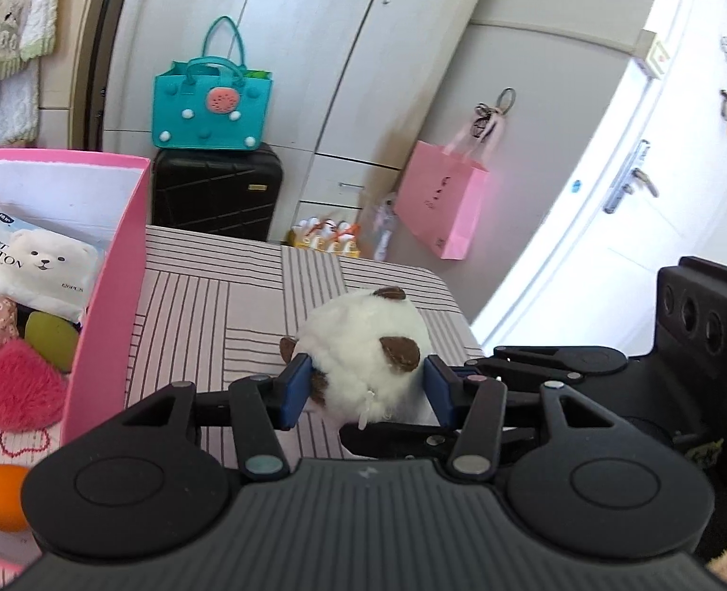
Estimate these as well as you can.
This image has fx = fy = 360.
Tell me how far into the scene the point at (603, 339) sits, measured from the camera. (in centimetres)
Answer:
112.6
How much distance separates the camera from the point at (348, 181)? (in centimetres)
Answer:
116.9
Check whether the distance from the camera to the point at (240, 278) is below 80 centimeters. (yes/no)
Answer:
Yes
